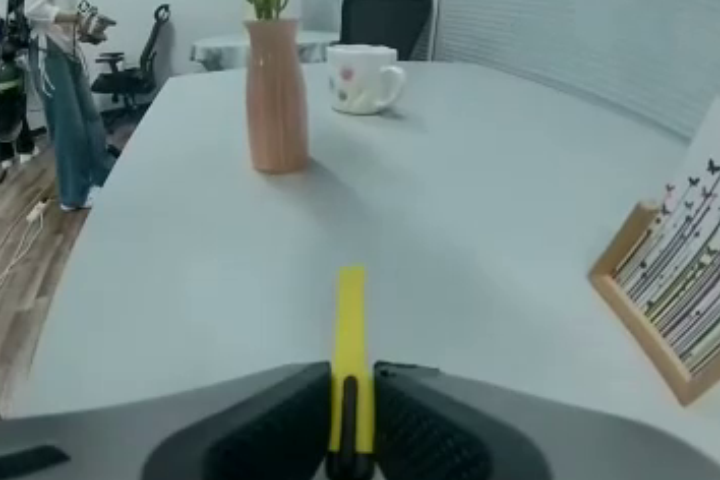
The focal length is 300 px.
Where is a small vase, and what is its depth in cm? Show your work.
Position in the image: (275, 94)
Endpoints: (247, 98), (304, 95)
Span in the image = sqrt((304 - 247)**2 + (98 - 95)**2) = 57 px
Real span ~ 4.9 cm
Distance = focal length * real span / span in the image = 300 * 4.9 / 57 = 25.8 cm
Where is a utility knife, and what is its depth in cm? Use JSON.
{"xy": [350, 328], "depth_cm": 13.3}
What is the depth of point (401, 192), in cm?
25.2
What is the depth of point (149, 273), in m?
0.167
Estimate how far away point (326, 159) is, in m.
0.302
